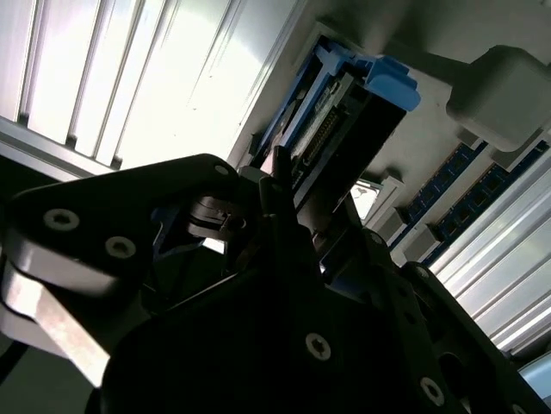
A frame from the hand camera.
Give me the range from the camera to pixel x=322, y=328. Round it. 7 cm.
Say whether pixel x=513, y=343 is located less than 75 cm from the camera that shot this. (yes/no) Yes.
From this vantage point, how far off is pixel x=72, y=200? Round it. 7 cm.
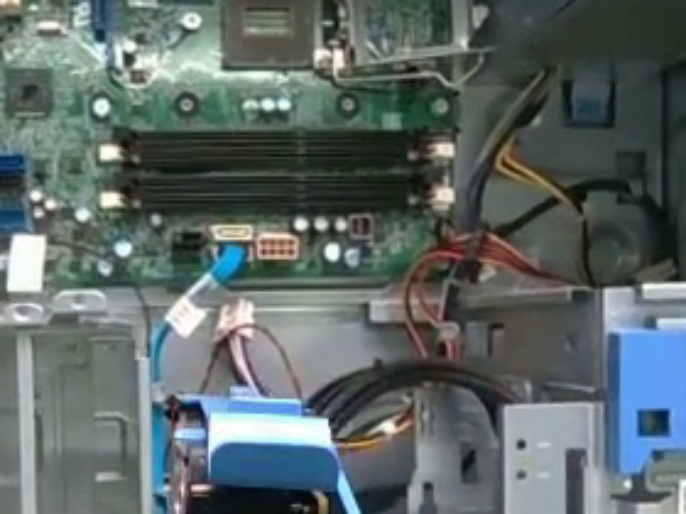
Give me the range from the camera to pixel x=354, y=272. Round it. 46 cm.
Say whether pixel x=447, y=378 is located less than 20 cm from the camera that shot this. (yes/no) No.
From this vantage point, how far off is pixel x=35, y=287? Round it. 37 cm.
